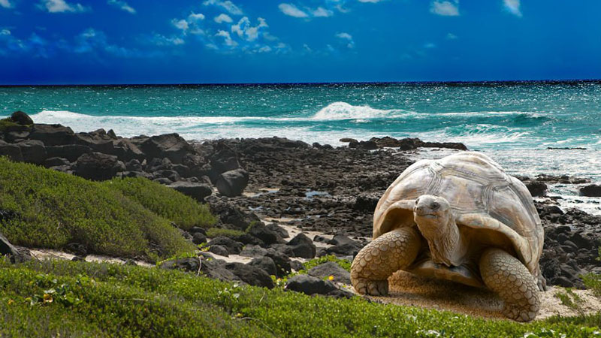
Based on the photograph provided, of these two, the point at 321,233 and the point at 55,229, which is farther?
the point at 321,233

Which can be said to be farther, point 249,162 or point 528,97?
point 528,97

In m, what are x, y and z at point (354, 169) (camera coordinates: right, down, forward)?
(2.10, 0.01, 22.80)

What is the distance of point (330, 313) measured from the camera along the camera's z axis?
611 centimetres

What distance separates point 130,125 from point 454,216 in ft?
140

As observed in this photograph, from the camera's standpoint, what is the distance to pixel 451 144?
3072 centimetres

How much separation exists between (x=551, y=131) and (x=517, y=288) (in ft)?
106

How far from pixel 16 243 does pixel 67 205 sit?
1.37 metres

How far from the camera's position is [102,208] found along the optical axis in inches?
402

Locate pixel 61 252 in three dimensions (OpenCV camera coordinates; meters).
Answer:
(-3.59, 1.26, 8.77)

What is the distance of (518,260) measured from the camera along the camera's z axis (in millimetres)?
7543

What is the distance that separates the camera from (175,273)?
698 centimetres

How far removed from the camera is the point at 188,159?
2120cm

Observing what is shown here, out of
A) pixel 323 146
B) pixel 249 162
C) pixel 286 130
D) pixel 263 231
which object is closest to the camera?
pixel 263 231

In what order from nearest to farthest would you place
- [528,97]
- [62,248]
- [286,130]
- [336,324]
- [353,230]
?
1. [336,324]
2. [62,248]
3. [353,230]
4. [286,130]
5. [528,97]

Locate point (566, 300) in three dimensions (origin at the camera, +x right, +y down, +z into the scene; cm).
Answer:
(356, 176, 779)

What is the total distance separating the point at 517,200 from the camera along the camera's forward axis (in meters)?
7.92

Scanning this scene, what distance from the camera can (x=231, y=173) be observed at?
59.9 feet

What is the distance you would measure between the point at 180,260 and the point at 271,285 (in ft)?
4.13

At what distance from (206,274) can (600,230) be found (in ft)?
33.4

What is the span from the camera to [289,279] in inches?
300

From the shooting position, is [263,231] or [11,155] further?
[11,155]

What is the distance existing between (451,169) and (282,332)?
3.64 m
